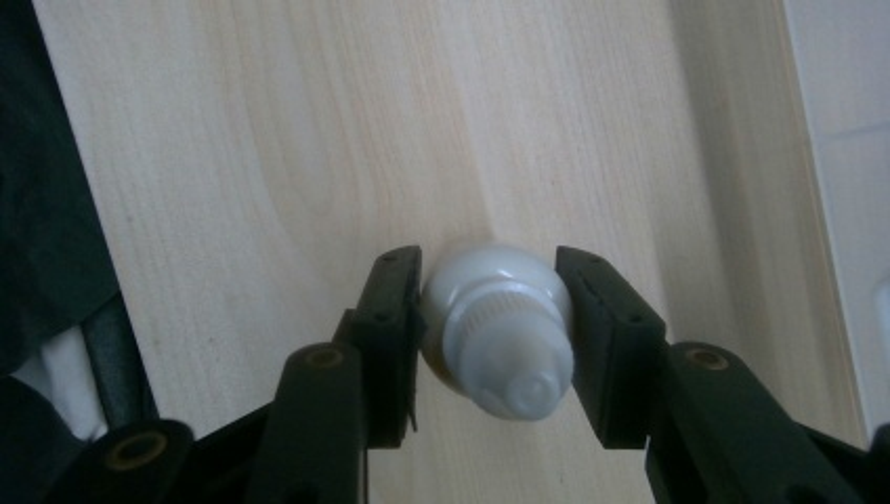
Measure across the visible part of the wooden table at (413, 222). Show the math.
Real size ≈ 22.0 cm
Opposite edges: (103, 222), (821, 222)
Apparent size = 821 - 103 = 718 px
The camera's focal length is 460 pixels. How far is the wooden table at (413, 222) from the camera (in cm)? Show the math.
Depth = focal length * real size / apparent size = 460 * 22.0 / 718 = 14.1 cm
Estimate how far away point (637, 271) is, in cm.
14.3
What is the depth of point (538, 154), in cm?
13.7
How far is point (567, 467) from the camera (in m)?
0.148
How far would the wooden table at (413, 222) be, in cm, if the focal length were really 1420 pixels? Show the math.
Depth = focal length * real size / apparent size = 1420 * 22.0 / 718 = 43.5 cm
